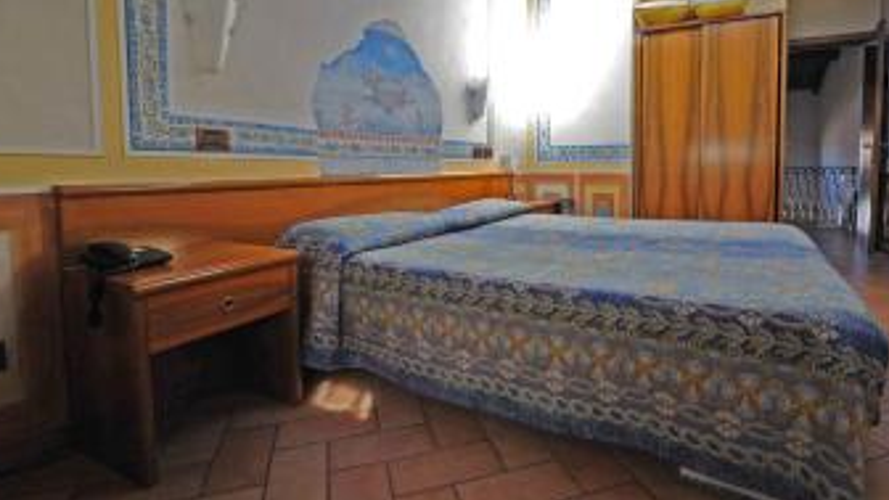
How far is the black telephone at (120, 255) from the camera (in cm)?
146.4
